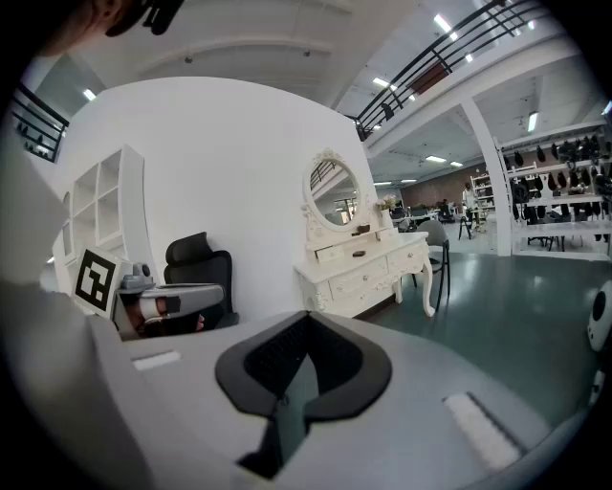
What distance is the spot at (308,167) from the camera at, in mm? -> It's 1058 millimeters away.
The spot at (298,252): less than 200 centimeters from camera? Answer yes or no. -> yes
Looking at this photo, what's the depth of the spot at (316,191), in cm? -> It's roughly 116.4 centimeters from the lens.
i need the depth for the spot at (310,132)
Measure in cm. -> Looks like 110.0 centimeters.
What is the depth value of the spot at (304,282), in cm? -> 95.2 centimeters from the camera.
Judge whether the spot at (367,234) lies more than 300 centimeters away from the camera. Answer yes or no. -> no
